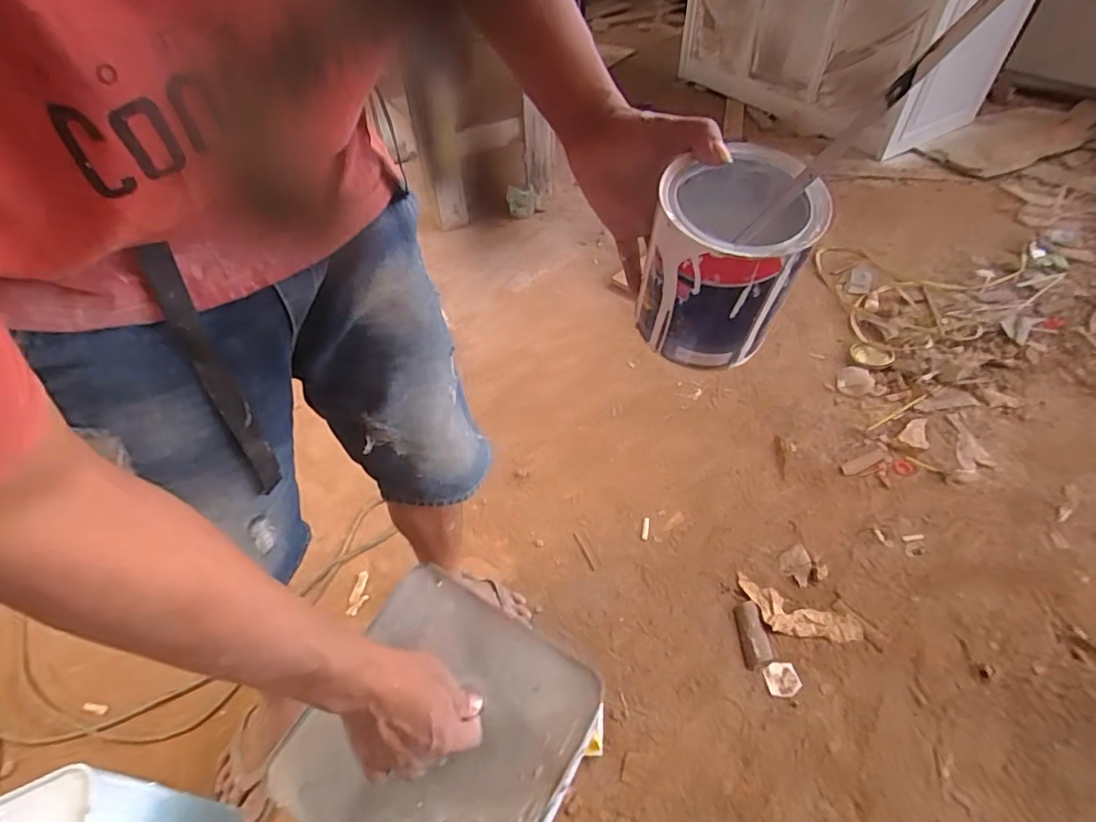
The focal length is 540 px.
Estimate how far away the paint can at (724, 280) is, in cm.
40.9
